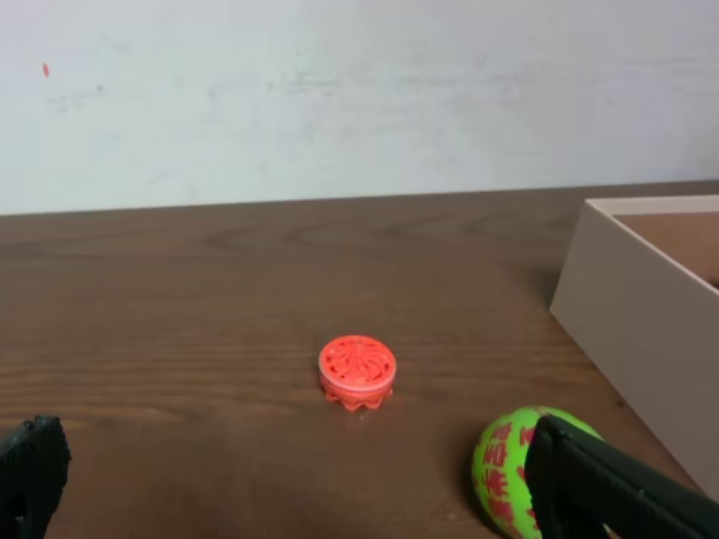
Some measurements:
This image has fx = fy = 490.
Looking at the orange disc, how wide is it? (Unit: m) Tell me briefly.
Answer:
Looks like 0.050 m.
For the orange disc and the green ball, which is farther from the camera? Tell me briefly.
Answer:
The orange disc, by depth.
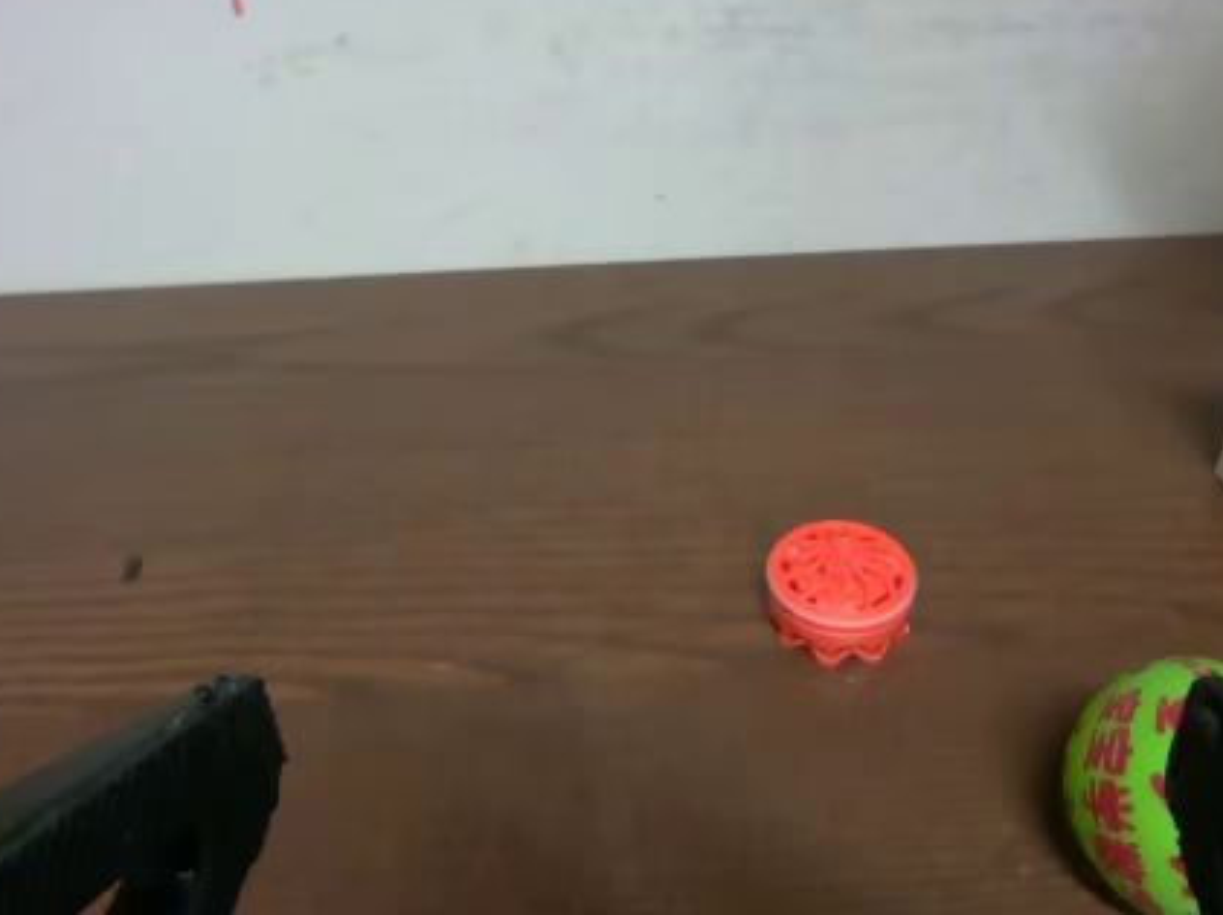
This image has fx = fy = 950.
For the green ball and the orange disc, which is farther from the camera? Tell me briefly.
Answer:
The orange disc, by depth.
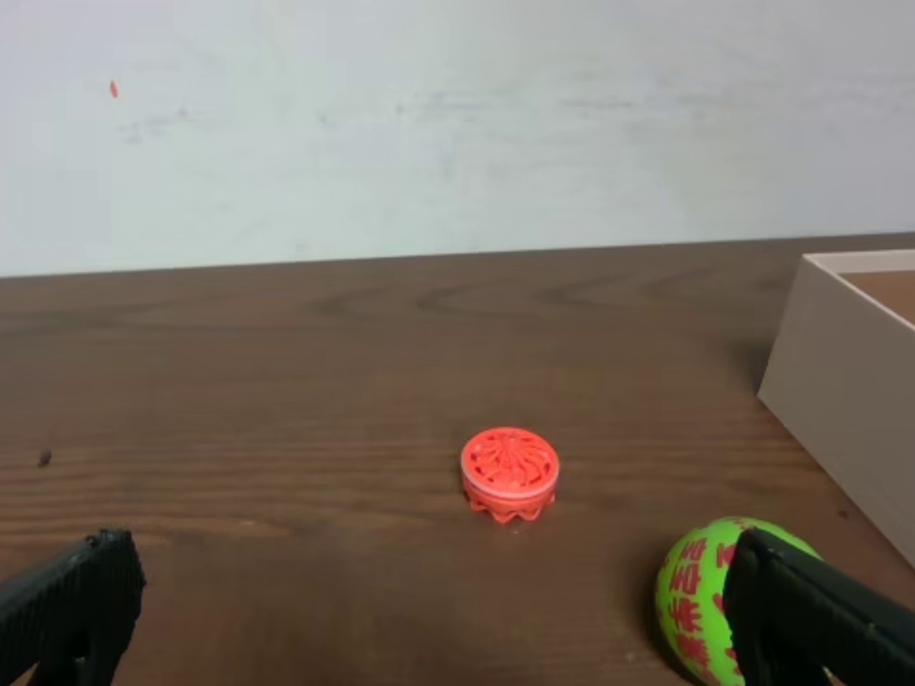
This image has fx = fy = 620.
For the green ball and the orange disc, which is farther from the camera? Tell me briefly.
Answer:
The orange disc, by depth.
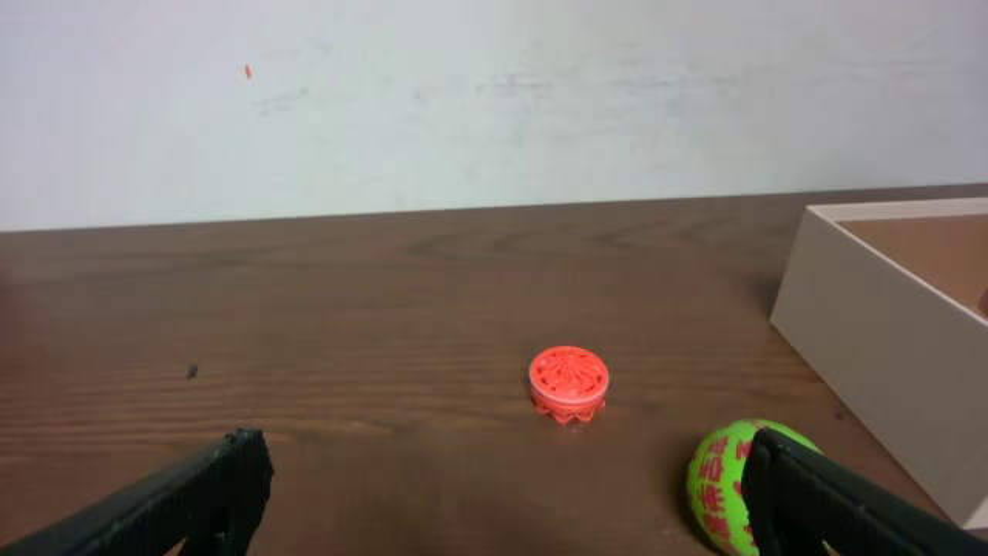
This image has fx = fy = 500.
For the orange disc at (567, 371) and the green ball, which is farther from the camera? Tell me briefly.
Answer:
The orange disc, by depth.
